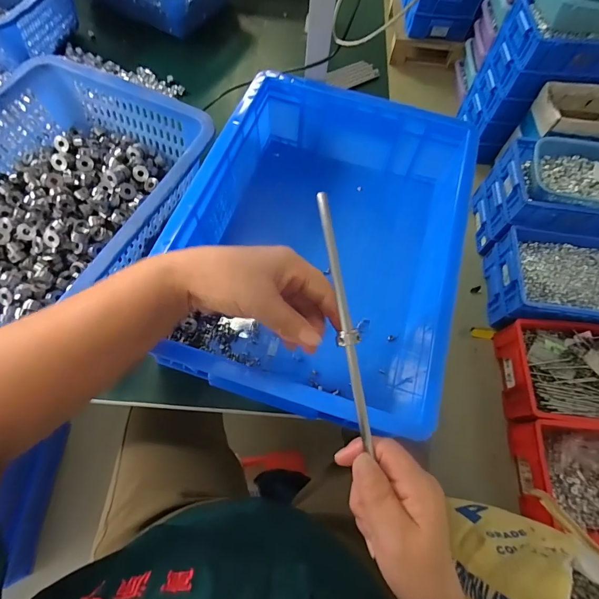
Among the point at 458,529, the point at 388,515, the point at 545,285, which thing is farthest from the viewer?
the point at 545,285

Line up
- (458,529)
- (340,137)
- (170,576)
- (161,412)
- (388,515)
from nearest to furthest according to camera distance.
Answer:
(170,576), (388,515), (340,137), (161,412), (458,529)

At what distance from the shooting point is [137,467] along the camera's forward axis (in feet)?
1.68

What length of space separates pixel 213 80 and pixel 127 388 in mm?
565

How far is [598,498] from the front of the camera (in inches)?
41.61

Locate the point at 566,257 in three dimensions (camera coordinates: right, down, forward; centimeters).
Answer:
(96.0, -15.1, 126.6)

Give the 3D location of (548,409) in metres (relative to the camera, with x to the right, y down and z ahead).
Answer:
(0.759, 0.337, 1.073)

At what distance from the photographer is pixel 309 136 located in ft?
1.76

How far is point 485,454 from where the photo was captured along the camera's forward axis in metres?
1.14

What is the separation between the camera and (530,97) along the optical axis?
4.525ft

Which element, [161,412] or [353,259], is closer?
[353,259]

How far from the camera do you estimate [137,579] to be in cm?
21.4

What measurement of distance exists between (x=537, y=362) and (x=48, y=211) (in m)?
1.33

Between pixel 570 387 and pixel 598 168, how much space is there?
2.649 ft

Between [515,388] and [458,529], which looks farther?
[515,388]

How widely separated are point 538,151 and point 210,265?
1.47 meters

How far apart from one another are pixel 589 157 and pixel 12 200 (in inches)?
67.68

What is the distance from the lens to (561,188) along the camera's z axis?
4.070ft

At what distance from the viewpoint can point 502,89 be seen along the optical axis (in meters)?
1.41

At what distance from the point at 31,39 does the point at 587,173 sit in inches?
63.89

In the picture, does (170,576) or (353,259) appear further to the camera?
(353,259)

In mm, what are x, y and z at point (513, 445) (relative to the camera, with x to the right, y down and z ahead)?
(692, 471, 1138)

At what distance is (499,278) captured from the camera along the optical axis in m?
1.31
